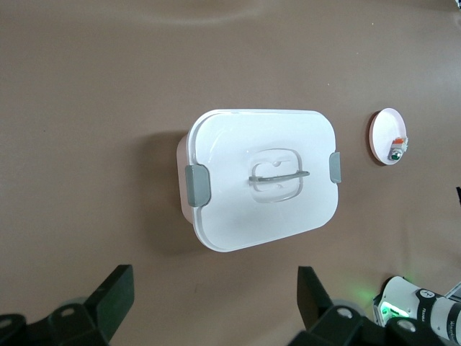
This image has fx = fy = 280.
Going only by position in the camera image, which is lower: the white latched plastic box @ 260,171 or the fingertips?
the fingertips
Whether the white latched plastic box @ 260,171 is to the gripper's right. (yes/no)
yes
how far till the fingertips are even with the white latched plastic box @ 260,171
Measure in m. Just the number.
0.332
